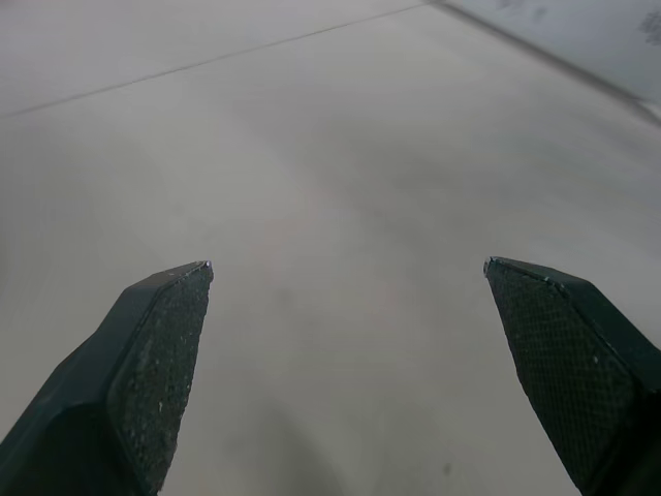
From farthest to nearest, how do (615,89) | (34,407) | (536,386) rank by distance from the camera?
(615,89)
(536,386)
(34,407)

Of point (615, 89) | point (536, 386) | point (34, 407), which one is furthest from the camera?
point (615, 89)

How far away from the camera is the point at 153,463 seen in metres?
0.065

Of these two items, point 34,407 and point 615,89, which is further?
point 615,89

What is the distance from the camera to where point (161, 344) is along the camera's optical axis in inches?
2.76

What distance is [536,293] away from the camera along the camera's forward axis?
0.081 meters

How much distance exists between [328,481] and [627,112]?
15.99 inches

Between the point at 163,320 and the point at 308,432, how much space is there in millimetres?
78

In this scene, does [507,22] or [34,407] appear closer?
[34,407]

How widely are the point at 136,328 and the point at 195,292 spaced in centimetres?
2.7

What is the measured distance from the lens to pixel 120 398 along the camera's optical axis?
57 millimetres

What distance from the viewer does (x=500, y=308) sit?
0.098 metres

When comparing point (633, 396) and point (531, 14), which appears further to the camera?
point (531, 14)

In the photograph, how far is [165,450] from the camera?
70mm

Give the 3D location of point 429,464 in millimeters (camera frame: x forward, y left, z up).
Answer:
(114, -28, -62)

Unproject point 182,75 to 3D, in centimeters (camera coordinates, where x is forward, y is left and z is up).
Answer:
(30.5, 11.4, 13.0)

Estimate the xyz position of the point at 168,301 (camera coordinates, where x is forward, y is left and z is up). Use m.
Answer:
(0.075, 0.030, -0.010)

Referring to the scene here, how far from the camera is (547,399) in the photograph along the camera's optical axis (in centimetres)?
7.6

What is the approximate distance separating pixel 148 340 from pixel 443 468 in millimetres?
87

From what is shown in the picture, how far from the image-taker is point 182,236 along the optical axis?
0.655 ft

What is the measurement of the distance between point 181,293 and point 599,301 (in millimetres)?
78

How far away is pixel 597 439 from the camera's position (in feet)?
0.208

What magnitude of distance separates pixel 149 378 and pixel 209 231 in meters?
0.146
